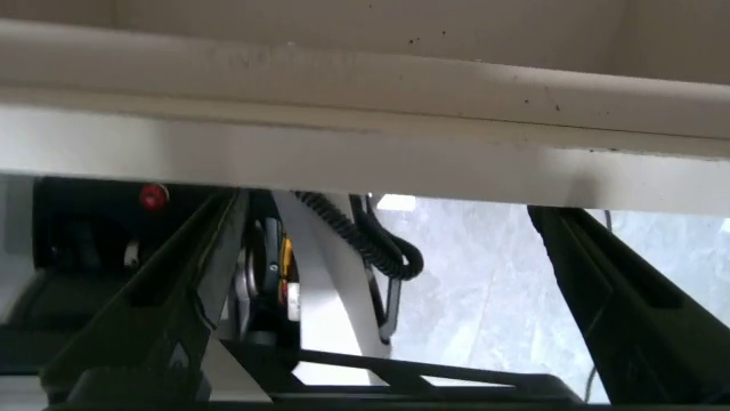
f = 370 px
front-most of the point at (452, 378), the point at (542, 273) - The point at (452, 378).
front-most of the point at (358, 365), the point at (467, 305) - The point at (358, 365).
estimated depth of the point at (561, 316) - 862 mm.
